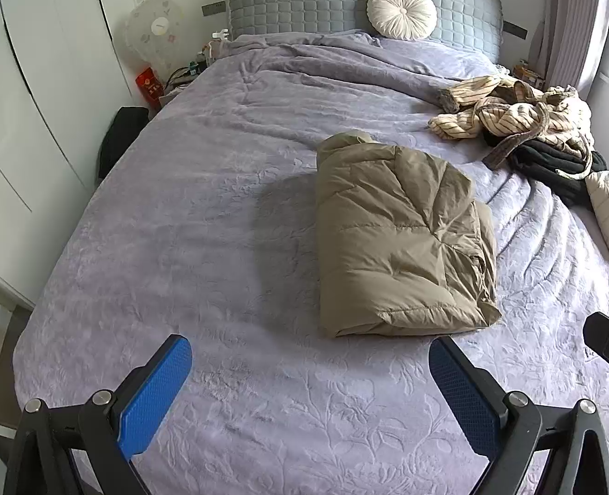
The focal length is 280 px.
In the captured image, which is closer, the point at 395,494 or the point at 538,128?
the point at 395,494

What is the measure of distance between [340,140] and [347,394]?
0.42m

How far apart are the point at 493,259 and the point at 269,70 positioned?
118.3 cm

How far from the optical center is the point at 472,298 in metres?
0.36

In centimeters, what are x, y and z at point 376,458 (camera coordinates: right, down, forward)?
(9.2, 26.9, 28.5)

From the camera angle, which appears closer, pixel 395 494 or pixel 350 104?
pixel 395 494

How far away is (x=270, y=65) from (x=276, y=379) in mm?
1271

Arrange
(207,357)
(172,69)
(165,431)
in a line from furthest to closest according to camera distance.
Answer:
(172,69), (207,357), (165,431)

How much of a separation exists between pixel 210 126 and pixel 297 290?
0.67 meters

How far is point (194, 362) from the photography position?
39.2 centimetres

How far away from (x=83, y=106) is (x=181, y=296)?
5.349 feet

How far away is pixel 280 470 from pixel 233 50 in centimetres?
156.8

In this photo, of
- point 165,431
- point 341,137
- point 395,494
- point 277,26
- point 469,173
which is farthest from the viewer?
point 277,26

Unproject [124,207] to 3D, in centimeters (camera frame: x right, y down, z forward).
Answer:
(-46.4, -10.6, 62.8)

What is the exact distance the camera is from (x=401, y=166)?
416 mm

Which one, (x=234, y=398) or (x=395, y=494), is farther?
(x=234, y=398)

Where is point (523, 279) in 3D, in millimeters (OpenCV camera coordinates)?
(420, 59, 427)

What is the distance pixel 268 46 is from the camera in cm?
114.9

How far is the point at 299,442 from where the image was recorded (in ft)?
1.01

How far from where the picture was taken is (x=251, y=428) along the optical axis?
324 mm

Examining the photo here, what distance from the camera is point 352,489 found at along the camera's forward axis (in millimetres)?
255

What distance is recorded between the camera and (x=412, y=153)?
423 millimetres

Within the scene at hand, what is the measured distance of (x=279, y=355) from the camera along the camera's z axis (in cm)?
39.7
